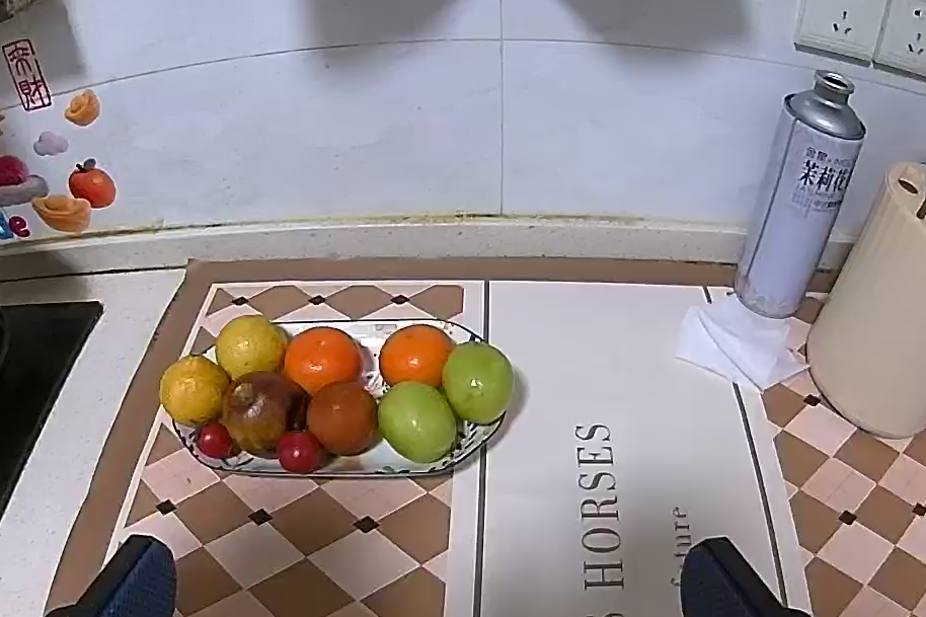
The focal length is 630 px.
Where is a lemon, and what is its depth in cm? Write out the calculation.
Position in the image: (190, 386)
Endpoints: (179, 424), (205, 357)
Size in pixels = √((205 - 179)² + (424 - 357)²) = 72 px
Real size ≈ 5.4 cm
Distance from the camera = focal length · real size / size in pixels = 630 · 5.4 / 72 = 47.2 cm
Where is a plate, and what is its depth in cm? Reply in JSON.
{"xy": [382, 460], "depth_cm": 46.1}
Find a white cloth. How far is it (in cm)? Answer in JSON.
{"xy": [725, 340], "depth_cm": 50.6}
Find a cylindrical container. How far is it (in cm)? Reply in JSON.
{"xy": [822, 135], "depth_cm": 40.4}
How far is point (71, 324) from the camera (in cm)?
60.4
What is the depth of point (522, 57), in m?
0.473
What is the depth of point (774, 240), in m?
0.495
